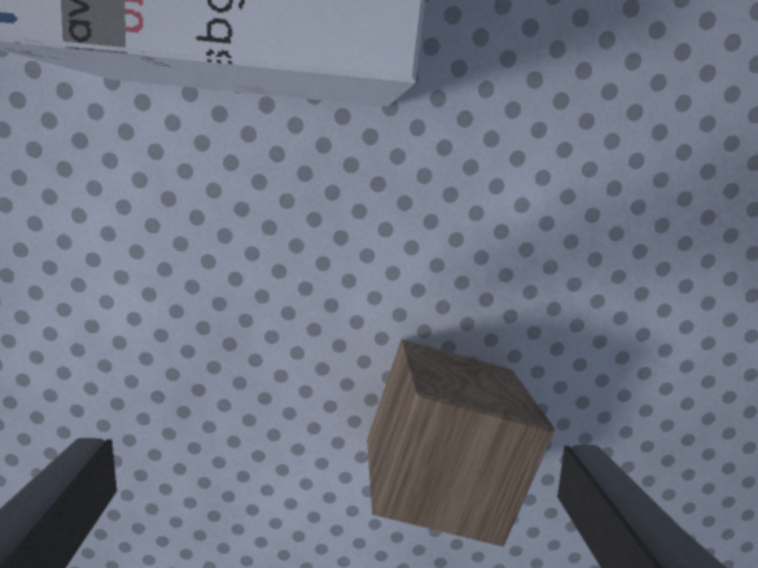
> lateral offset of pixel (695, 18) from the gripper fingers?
Right: 92 millimeters
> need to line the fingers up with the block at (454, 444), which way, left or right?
Right
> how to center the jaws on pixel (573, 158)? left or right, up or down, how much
Right: 64 millimeters, up: 52 millimeters
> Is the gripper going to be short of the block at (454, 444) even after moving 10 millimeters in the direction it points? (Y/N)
Y
